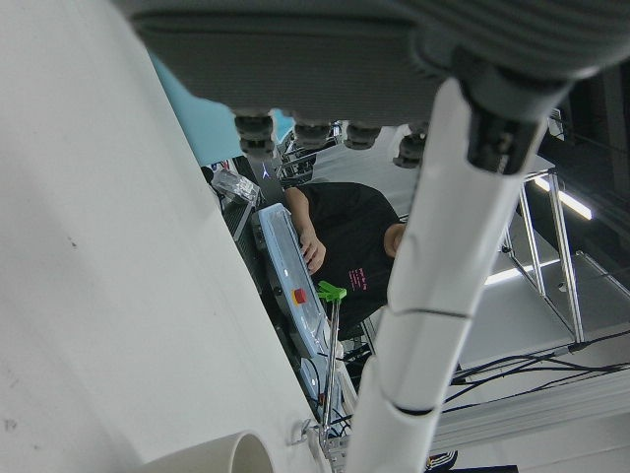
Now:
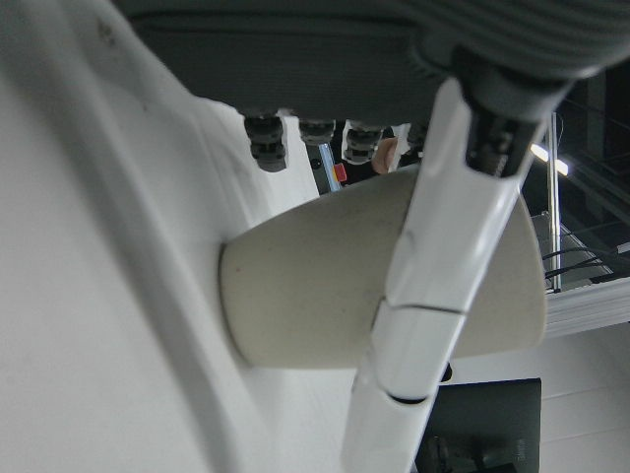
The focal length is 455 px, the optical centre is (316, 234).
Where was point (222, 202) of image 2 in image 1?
[105, 452]
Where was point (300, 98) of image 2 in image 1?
on the gripper
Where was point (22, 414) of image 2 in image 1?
out of view
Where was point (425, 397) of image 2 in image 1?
on the gripper
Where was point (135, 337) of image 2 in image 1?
out of view
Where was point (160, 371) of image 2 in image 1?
out of view
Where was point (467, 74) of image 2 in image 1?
on the gripper
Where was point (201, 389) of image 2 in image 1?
out of view
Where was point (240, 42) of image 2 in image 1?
on the gripper
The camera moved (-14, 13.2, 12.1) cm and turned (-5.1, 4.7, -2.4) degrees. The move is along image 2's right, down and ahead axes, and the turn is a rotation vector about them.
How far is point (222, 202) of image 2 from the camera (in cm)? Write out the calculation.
Match in image 1: (105, 452)
Lens distortion: small
Without the rotation = (105, 452) rotated by (5.1, -4.7, 2.4) degrees = (58, 402)
Disparity in y = 402 − 202 = 200 px
Pixels from centre = 402 − 234 = 168 px
Depth = (focal length × move down − pixels from centre × move ahead) ÷ disparity = (455 × 13.2 − 168 × 12.1) ÷ 200 = (6006 − 2032.8) ÷ 200 = 3973.2 ÷ 200 = 19.9 cm
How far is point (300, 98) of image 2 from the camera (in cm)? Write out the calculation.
Match in image 1: it moves with the camera, so can't triangulate
Estimated depth ≈ 9.2 cm
